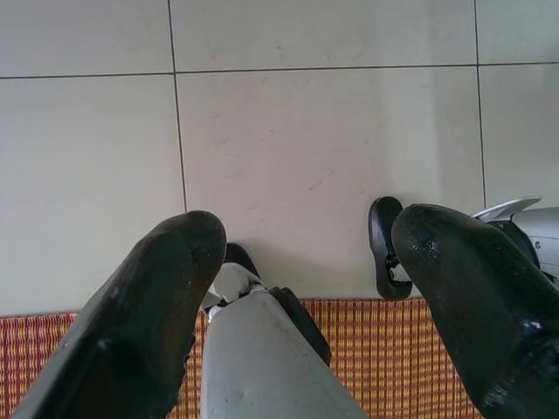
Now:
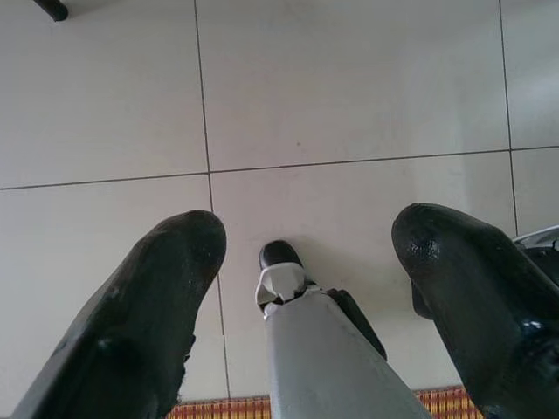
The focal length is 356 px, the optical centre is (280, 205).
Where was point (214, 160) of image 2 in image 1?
[183, 62]
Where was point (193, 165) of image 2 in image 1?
[161, 67]
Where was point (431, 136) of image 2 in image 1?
[401, 47]
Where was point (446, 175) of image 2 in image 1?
[415, 86]
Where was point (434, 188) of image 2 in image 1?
[403, 100]
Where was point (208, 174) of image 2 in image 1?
[173, 74]
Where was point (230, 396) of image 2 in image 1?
hidden
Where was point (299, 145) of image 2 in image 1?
[269, 51]
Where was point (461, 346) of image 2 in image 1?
on the gripper
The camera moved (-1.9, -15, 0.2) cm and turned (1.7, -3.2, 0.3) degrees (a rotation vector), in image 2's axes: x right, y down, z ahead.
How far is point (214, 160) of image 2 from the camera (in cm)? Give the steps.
Match in image 1: (183, 62)
Lens distortion: small
Without the rotation = (183, 62) rotated by (-1.7, 3.2, -0.3) degrees = (204, 76)
Shift in y = 76 - 160 = -84 px
Pixels from centre = 76 - 205 = -129 px
Depth = (focal length * move down - pixels from centre * move ahead) / shift = (356 * (-15) - (-129) * 0.2) / (-84) = (-5340 - (-25.8)) / (-84) = -5314.2 / (-84) = 63.3 cm
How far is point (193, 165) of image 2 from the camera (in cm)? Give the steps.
Match in image 1: (161, 67)
Lens distortion: small
Without the rotation = (161, 67) rotated by (-1.7, 3.2, -0.3) degrees = (183, 82)
Shift in y = 82 - 165 = -83 px
Pixels from centre = 82 - 205 = -123 px
Depth = (focal length * move down - pixels from centre * move ahead) / shift = (356 * (-15) - (-123) * 0.2) / (-83) = (-5340 - (-24.6)) / (-83) = -5315.4 / (-83) = 64.0 cm
